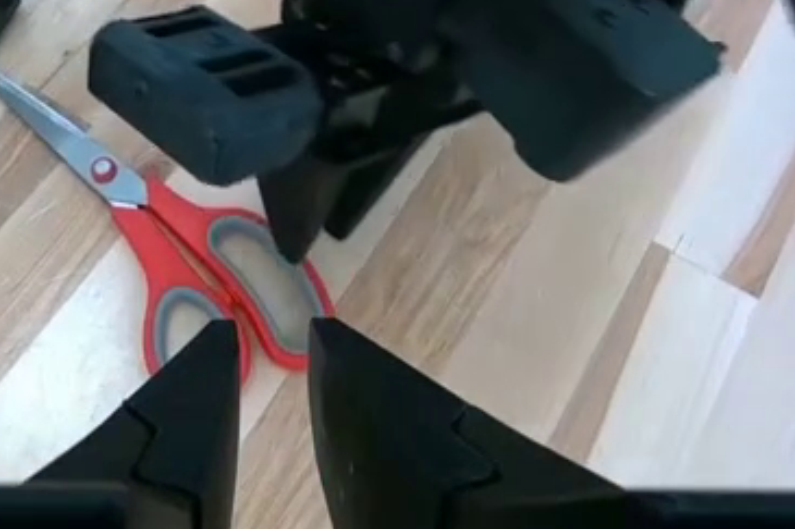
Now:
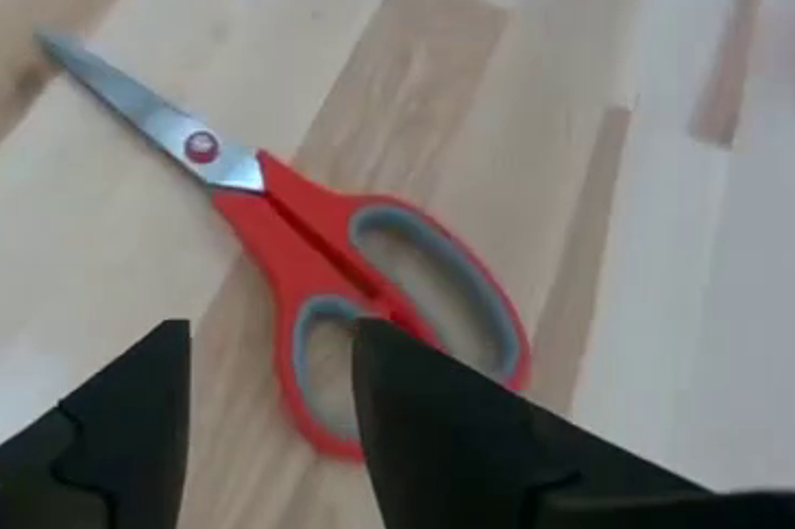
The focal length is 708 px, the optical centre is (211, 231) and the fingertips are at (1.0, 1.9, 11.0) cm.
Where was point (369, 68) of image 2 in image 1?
[437, 191]
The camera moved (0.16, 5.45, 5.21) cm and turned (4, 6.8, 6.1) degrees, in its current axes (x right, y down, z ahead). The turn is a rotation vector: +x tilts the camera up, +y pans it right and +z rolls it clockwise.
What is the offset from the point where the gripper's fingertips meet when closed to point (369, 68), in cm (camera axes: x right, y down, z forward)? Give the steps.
Match in image 1: (437, 191)
Lens distortion: small
With the camera's turn undone = (437, 191) rotated by (-4, -6.8, -6.1) degrees = (344, 222)
Shift in y = 222 - 68 = 154 px
Pixels from centre = 222 - 231 = -9 px
Depth = (focal length · move down - pixels from centre · move ahead) / shift = (708 · 5.45 - (-9) · 5.21) / 154 = (3858.6 - (-46.89)) / 154 = 3905.49 / 154 = 25.4 cm
Right of the camera = (x - centre x) · depth / focal length = (369 - 211) · 25.4 / 708 = 5.7 cm
Down from the camera = (y - centre y) · depth / focal length = (68 - 231) · 25.4 / 708 = -5.8 cm
Offset = (right, down, depth) - fingertips = (5.7, -5.8, 25.4) - (1.0, 1.9, 11.0) = (4.7, -7.7, 14.4) cm
Would closing now pinch that exact spot? no
